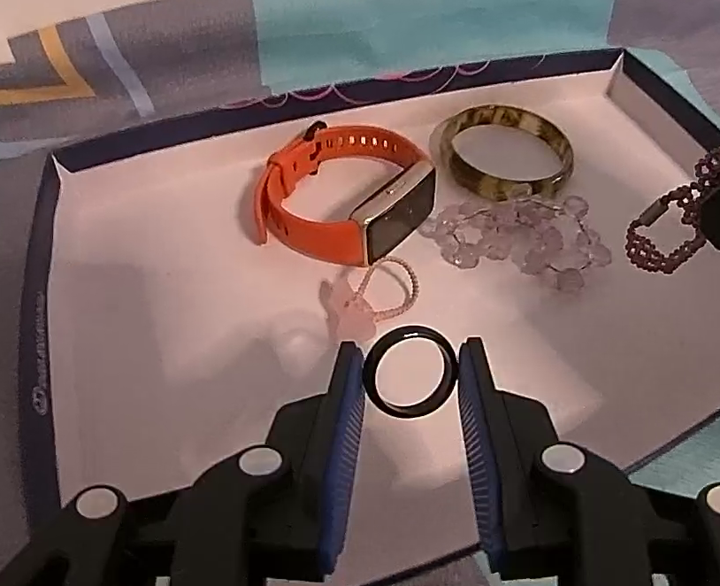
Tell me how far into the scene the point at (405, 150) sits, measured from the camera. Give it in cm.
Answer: The point at (405, 150) has a depth from the camera of 21.8 cm.
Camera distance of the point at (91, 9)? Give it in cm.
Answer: Seen from the camera, the point at (91, 9) lies at a depth of 24.7 cm.
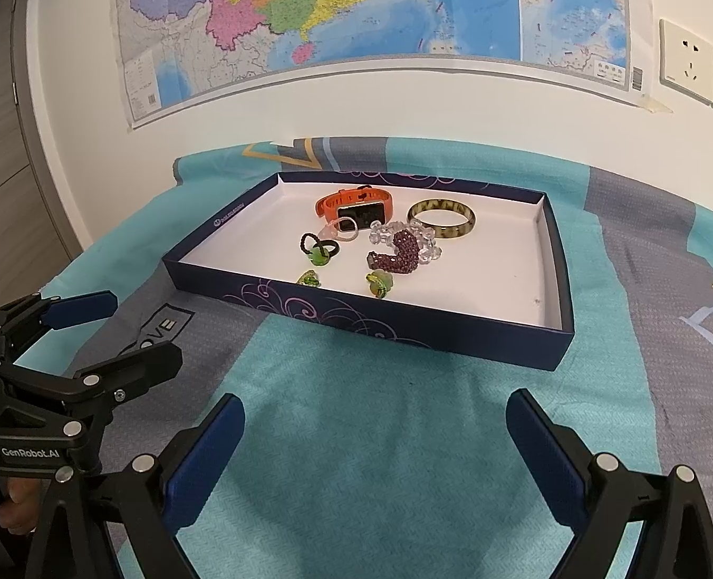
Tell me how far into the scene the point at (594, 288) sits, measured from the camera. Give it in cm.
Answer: The point at (594, 288) has a depth from the camera of 19.7 cm.
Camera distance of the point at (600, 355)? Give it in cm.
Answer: Seen from the camera, the point at (600, 355) lies at a depth of 15.3 cm.
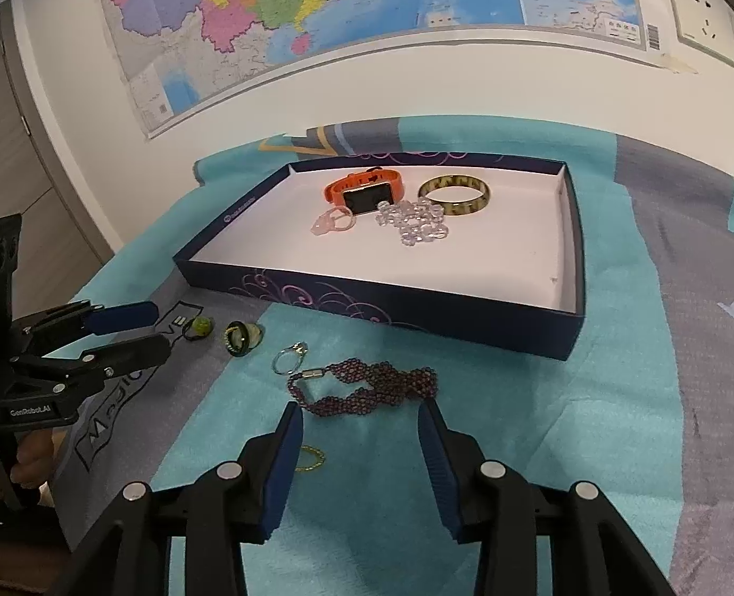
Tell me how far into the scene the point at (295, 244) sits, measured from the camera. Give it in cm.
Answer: The point at (295, 244) has a depth from the camera of 26.5 cm.
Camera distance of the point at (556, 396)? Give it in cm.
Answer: Seen from the camera, the point at (556, 396) lies at a depth of 12.3 cm.
